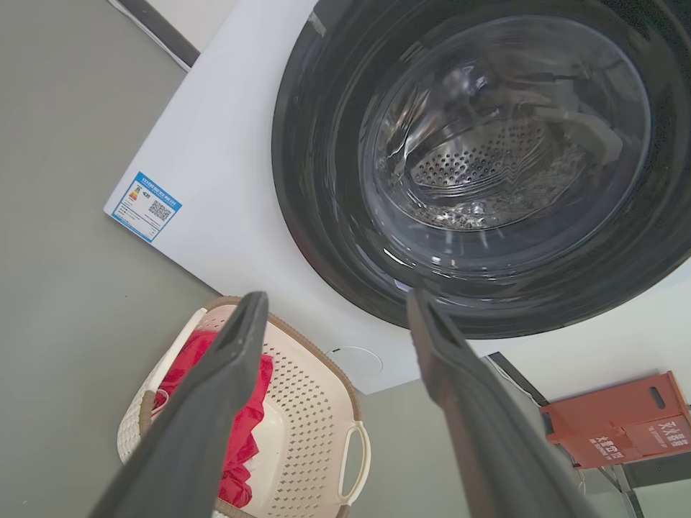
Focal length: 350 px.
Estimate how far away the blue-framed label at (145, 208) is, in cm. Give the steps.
Actual span ≈ 6.9 cm
Edge pixels: (125, 193), (165, 224)
Span in pixels = √((165 − 125)² + (224 − 193)²) = 51 px
Depth = focal length × actual span ÷ span in pixels = 350 × 6.9 ÷ 51 = 47.4 cm
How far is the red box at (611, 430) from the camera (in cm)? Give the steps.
Actual span ≈ 43.9 cm
Edge pixels: (560, 444), (688, 410)
Span in pixels = √((688 − 560)² + (444 − 410)²) = 132 px
Depth = focal length × actual span ÷ span in pixels = 350 × 43.9 ÷ 132 = 116.4 cm
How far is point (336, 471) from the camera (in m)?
0.477
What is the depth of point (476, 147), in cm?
43.2
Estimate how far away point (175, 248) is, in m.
0.543
